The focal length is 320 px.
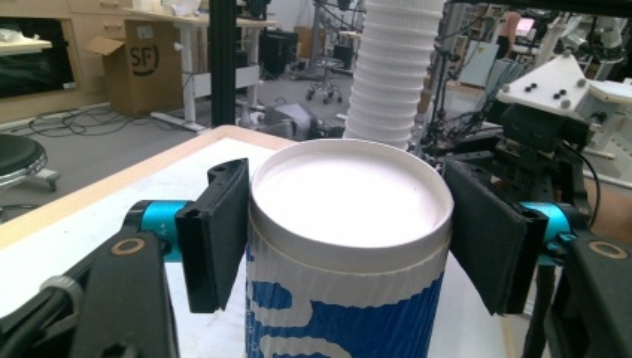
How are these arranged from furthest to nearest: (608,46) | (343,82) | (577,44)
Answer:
(343,82) → (577,44) → (608,46)

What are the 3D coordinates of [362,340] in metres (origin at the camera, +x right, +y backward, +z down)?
(0.011, -0.075, 0.038)

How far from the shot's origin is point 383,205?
0.090 metres

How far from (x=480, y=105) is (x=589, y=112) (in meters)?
3.031

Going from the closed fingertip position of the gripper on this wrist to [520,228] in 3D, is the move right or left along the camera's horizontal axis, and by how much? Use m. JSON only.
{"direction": "right", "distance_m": 0.034}

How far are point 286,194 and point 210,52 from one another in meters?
1.418

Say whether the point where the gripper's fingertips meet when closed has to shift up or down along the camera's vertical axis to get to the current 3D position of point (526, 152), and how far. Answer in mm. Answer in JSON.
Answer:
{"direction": "up", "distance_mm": 29}

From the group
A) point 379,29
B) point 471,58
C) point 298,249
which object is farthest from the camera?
point 471,58

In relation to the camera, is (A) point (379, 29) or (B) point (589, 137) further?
(A) point (379, 29)

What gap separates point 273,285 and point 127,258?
0.032 meters

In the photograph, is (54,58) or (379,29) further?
(54,58)

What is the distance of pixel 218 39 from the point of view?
130.4cm

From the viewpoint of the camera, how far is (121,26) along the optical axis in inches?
96.89

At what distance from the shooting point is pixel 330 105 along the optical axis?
3.288m

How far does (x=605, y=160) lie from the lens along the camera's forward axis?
111.85 inches

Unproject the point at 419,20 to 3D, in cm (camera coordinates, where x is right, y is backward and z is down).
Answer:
(9.6, -29.9, -14.7)

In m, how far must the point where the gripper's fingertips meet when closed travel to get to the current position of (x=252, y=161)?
0.494

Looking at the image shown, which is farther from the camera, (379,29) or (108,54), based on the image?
(108,54)

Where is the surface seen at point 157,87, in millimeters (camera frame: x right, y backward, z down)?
(-1185, -2401, -680)

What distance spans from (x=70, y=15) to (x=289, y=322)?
287.8 centimetres

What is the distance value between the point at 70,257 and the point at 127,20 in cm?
226.2

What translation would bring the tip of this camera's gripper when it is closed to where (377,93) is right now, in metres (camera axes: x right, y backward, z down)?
(0.054, -0.222, -0.096)

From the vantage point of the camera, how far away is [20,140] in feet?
3.221

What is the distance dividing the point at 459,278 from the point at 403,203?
34.7 cm

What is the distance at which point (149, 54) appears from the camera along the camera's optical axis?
226.2 cm

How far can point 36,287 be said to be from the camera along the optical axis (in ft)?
0.990

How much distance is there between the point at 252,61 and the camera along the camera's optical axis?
9.111ft
